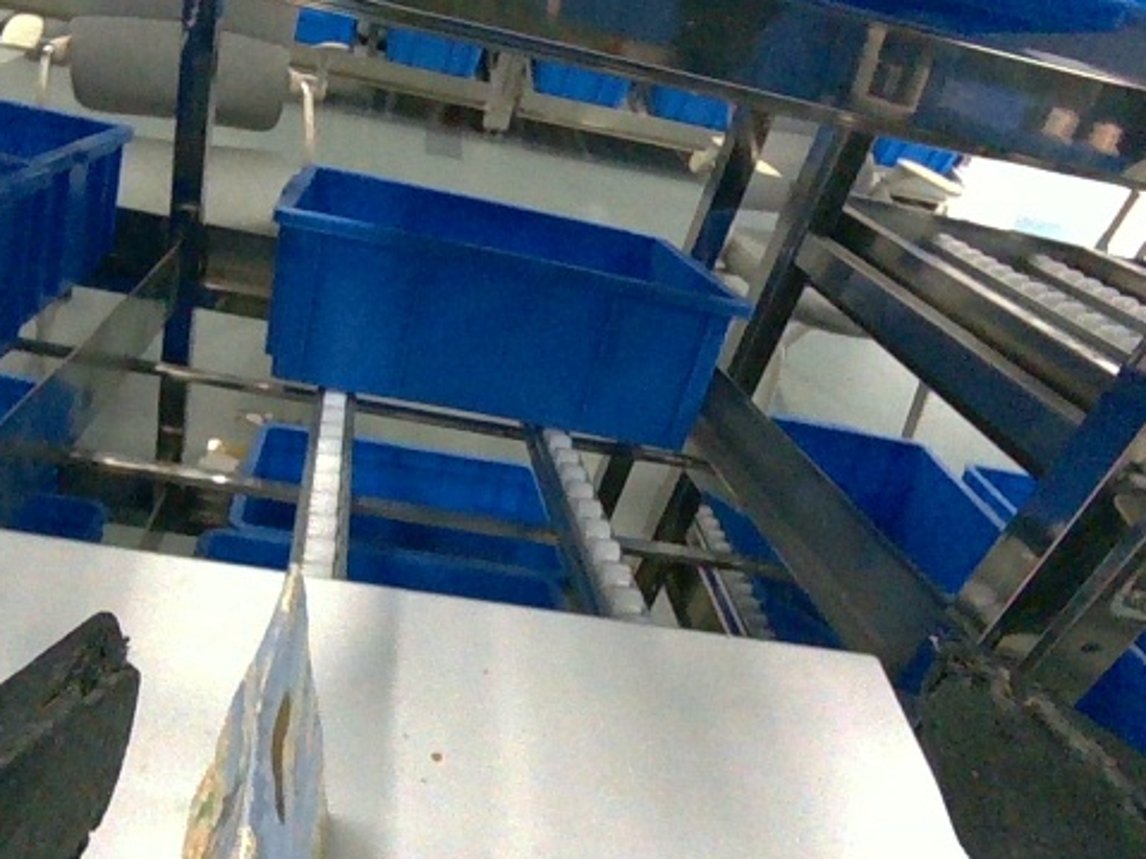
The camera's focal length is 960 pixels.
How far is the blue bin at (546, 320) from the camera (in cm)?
93.9
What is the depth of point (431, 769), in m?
0.46
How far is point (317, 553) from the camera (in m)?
0.68
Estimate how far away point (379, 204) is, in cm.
115.0
